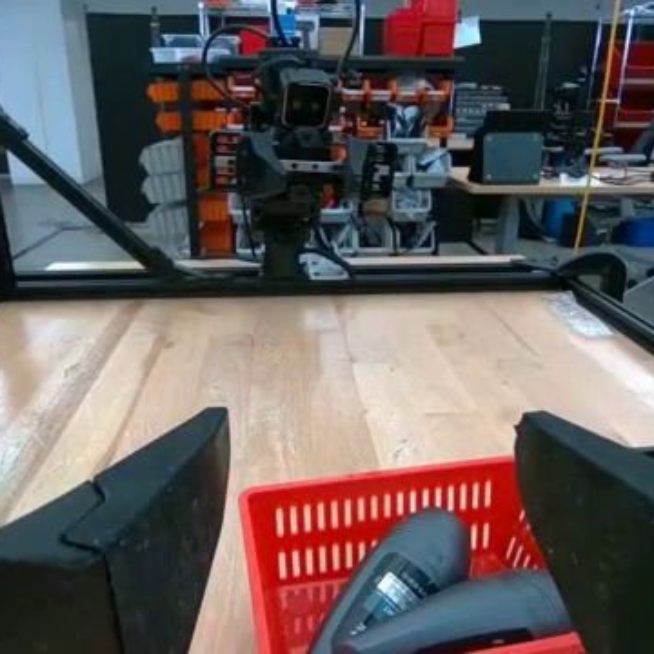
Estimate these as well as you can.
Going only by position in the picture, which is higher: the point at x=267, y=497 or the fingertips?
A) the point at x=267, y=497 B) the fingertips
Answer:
B)
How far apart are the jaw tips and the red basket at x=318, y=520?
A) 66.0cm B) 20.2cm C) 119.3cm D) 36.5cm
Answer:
B)
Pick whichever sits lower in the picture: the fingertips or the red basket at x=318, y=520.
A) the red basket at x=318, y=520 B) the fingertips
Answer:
A)
